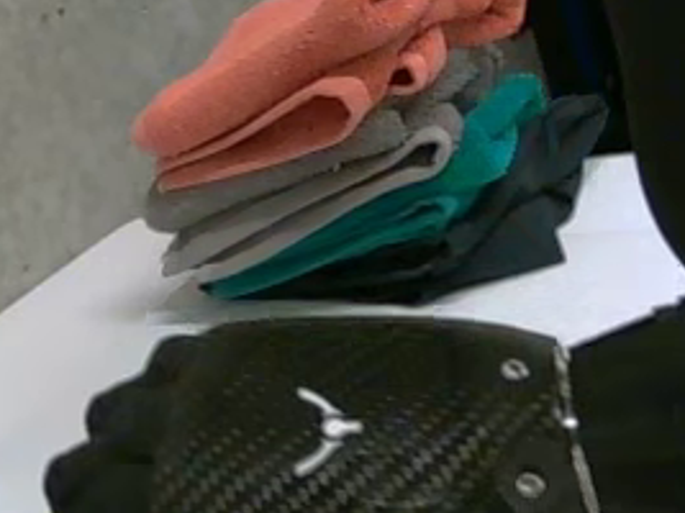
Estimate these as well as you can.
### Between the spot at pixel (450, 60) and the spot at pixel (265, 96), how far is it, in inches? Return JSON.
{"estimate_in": 4.6}

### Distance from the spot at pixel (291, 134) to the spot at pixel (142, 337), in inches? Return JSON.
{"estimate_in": 7.9}

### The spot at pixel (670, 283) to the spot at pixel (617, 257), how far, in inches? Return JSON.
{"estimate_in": 1.8}

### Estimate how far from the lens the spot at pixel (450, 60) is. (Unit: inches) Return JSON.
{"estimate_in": 23.3}

